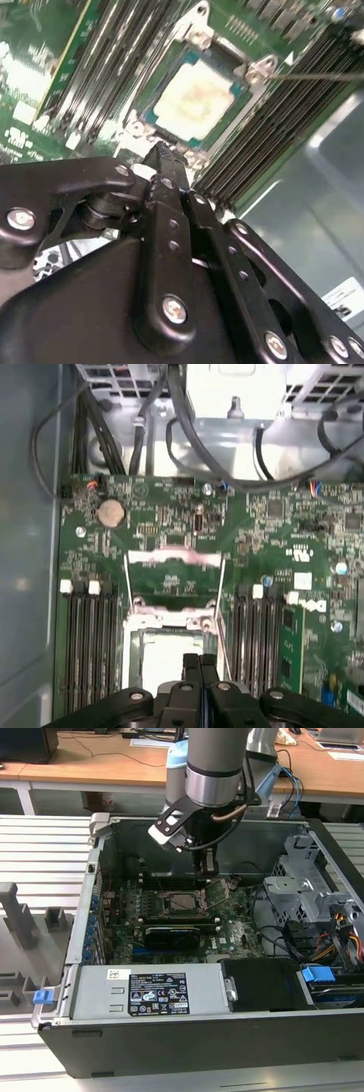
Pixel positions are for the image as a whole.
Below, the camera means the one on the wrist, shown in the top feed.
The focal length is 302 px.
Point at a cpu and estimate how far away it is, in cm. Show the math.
Position in the image: (198, 94)
Endpoints: (173, 132), (215, 72)
Apparent size = √((215 − 173)² + (132 − 72)²) = 73 px
Physical size ≈ 4.7 cm
Depth = focal length × physical size ÷ apparent size = 302 × 4.7 ÷ 73 = 19.4 cm
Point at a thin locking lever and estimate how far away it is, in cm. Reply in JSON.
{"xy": [327, 74], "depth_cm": 19.5}
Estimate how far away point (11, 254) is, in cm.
6.5
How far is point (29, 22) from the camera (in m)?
0.18
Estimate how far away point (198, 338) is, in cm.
6.7
